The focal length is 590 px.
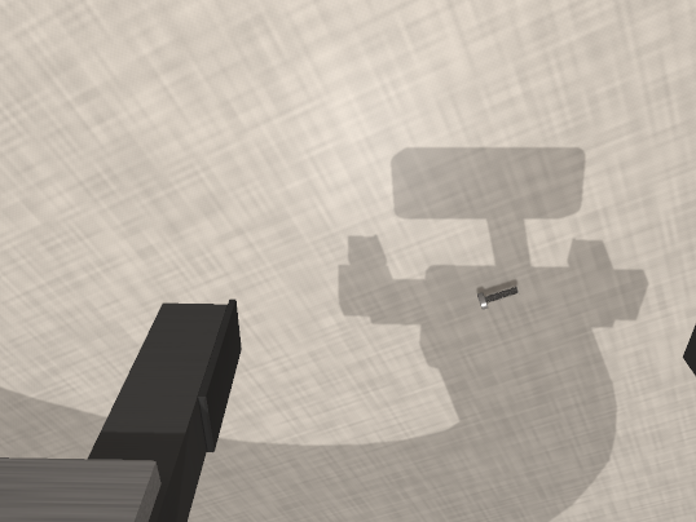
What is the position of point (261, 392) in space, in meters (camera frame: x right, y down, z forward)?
(-0.055, 0.084, 0.384)

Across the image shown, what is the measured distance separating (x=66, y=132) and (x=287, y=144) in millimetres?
104

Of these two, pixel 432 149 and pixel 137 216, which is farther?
pixel 137 216

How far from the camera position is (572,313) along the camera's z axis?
13.59 inches

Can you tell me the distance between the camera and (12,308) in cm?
34.5

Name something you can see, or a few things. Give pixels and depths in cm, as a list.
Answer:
- bolt (494, 296): 33.0 cm

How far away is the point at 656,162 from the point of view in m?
0.289

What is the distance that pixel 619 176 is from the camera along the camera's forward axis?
294 millimetres

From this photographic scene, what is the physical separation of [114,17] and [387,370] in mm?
244

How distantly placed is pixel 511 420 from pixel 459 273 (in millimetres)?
131

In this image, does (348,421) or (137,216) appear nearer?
(137,216)

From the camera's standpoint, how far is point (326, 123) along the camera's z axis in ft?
0.915

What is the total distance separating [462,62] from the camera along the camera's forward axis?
26.2 centimetres

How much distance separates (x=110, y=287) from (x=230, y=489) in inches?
7.60

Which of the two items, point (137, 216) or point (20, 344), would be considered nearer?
point (137, 216)

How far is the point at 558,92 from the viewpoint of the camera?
269mm

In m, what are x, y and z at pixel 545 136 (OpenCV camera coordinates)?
(0.095, -0.060, 0.282)

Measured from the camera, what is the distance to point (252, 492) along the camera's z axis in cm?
44.6
